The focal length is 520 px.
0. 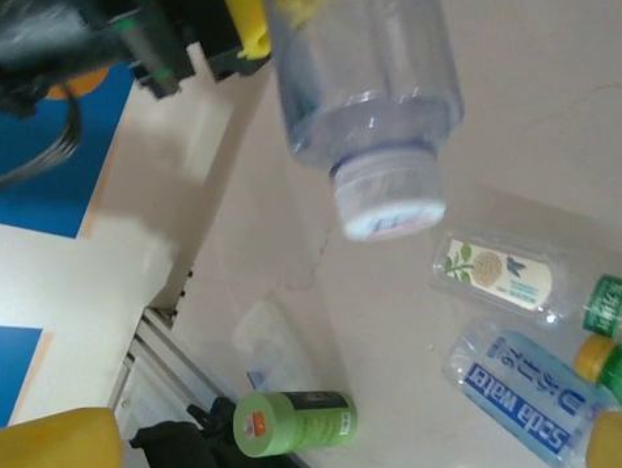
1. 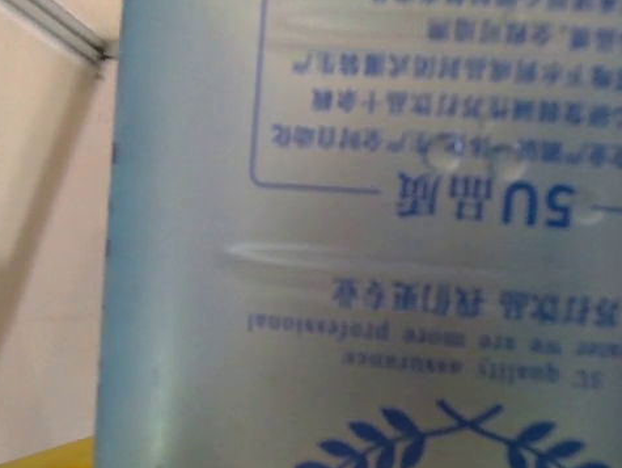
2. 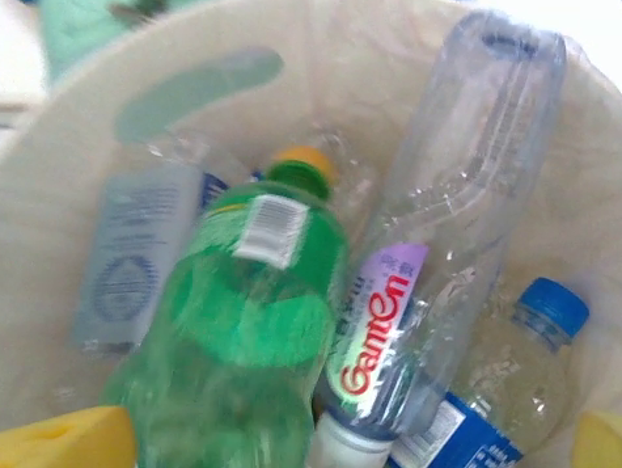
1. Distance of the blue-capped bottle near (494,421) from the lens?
212 mm.
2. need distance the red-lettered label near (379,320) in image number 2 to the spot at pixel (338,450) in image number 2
60 mm.
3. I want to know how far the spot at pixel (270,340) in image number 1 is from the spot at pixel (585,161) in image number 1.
38 mm.
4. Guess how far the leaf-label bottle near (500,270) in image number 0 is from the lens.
344 mm.
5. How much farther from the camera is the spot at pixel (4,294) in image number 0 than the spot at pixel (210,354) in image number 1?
562 mm.
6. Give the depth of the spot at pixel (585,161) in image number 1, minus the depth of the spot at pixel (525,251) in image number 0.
-289 mm.
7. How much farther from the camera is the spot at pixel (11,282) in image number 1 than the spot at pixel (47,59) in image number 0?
510 mm.
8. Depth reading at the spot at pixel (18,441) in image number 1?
590 mm.
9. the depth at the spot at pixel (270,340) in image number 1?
55 mm.
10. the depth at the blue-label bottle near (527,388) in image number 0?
319 mm.
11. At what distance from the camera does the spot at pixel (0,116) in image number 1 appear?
688 mm.
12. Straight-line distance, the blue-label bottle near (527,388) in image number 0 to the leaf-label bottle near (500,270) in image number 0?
79 mm.
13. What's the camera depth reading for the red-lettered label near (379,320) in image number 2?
185 mm.
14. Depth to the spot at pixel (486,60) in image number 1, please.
53 mm.
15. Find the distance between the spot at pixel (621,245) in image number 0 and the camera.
348 mm.
